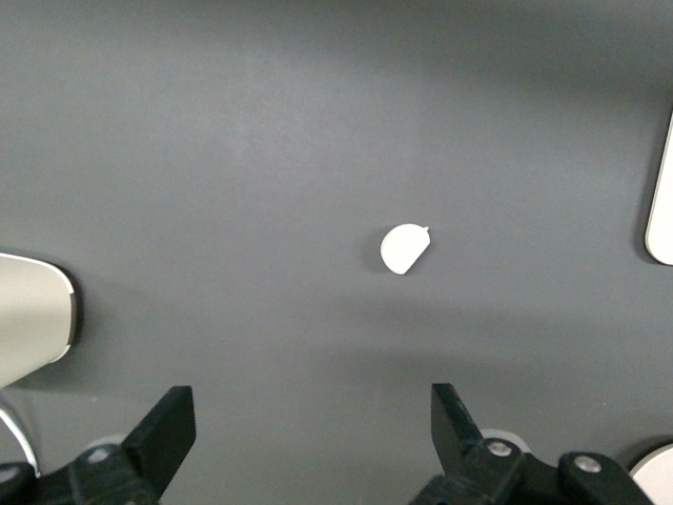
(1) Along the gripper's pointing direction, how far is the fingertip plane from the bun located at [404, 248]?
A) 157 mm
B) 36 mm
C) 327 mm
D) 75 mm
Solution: C)
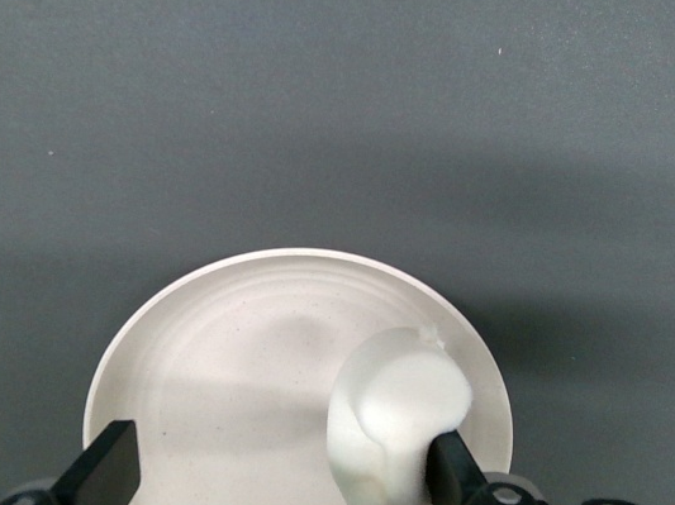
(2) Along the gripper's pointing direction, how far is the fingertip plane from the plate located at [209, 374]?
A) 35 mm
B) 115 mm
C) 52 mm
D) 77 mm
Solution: D)
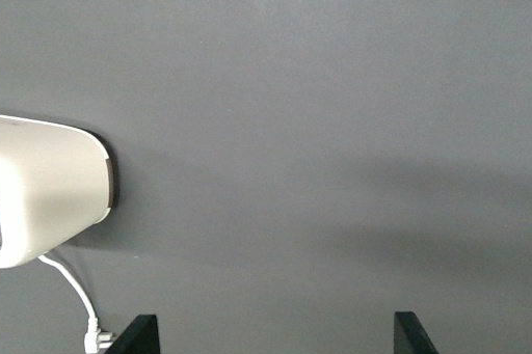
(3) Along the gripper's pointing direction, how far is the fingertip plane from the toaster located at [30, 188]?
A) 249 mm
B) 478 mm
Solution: A)
